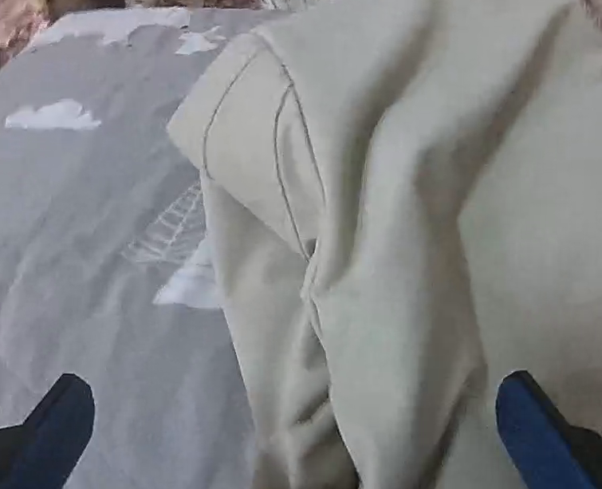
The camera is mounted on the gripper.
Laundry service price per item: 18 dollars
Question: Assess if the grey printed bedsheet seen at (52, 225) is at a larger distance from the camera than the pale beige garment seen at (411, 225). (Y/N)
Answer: Y

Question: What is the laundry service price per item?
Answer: 18 dollars

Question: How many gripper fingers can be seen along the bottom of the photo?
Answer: There are two gripper fingers.

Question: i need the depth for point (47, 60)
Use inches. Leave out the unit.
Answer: 14.6

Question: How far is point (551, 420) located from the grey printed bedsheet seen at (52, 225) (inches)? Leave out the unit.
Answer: 9.5

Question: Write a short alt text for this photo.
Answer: A pale beige garment lies on a grey printed fabric, with two blue gripper fingers at the bottom edge.

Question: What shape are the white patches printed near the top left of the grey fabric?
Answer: Cloud shapes

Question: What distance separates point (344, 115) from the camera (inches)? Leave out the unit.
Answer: 6.3

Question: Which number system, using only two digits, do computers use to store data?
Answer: Binary

